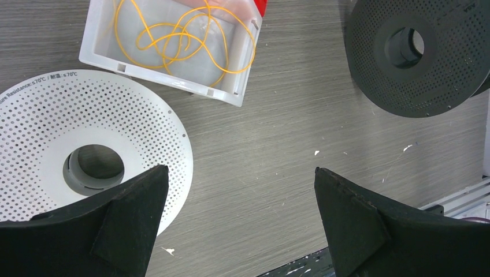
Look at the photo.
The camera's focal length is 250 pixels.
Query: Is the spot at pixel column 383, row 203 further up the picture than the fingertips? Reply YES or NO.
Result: NO.
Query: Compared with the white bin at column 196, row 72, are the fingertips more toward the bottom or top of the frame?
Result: Bottom.
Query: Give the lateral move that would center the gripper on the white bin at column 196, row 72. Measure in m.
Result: Left: 0.06 m.
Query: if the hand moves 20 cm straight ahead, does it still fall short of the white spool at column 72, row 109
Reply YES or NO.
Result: NO.
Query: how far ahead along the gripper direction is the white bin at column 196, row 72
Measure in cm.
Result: 20 cm.
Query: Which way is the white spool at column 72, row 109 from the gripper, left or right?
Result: Left.
